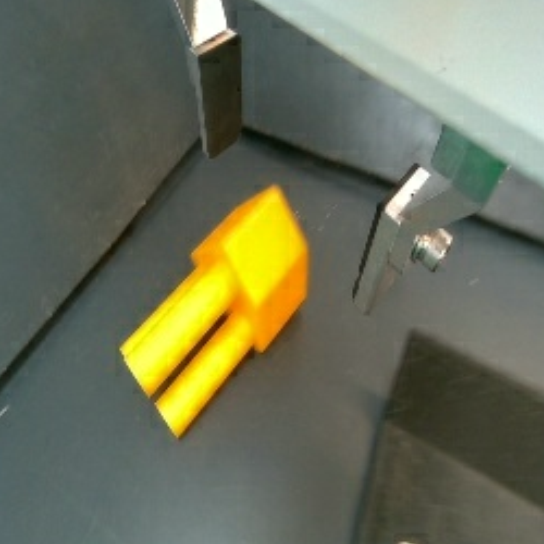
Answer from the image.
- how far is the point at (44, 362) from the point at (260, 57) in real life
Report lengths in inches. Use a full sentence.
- A string stretched from the point at (260, 57) to the point at (44, 362) would measure 9.9 in.
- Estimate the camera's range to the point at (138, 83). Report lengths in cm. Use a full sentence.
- The camera is separated from the point at (138, 83) by 27.4 cm.
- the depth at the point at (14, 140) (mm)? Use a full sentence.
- The point at (14, 140) is at a depth of 213 mm.
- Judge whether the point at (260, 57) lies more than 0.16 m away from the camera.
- yep
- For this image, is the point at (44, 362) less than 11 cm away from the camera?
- nope
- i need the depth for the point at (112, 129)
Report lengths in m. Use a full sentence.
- The point at (112, 129) is at a depth of 0.256 m.
